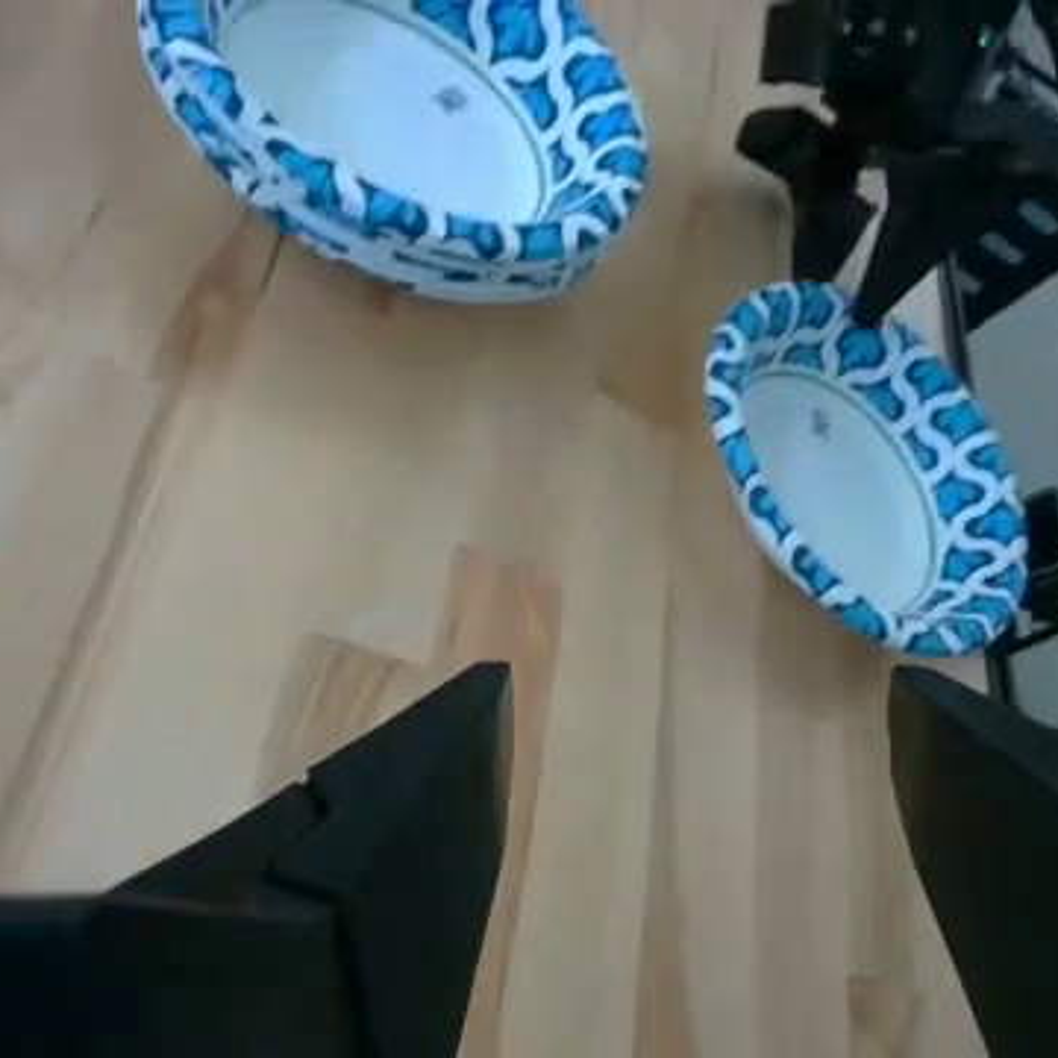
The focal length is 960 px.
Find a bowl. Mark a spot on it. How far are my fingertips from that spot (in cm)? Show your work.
Where the fingertips would meet: at (705, 704), depth: about 11.0 cm
Bowl: at (853, 436), depth: about 54.0 cm
Forward = object depth - fingertip depth = 54.0 - 11.0 = 43.0 cm
Right of the fingertips: about 12.4 cm
Down from the fingertips: about -7.7 cm
Straight-line distance = sqrt(forward^2 + right^2 + down^2) = sqrt(43.0^2 + 12.4^2 + (-7.7)^2) = 45.4 cm
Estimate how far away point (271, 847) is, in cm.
6.3
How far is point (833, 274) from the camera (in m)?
0.505
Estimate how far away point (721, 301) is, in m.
0.484
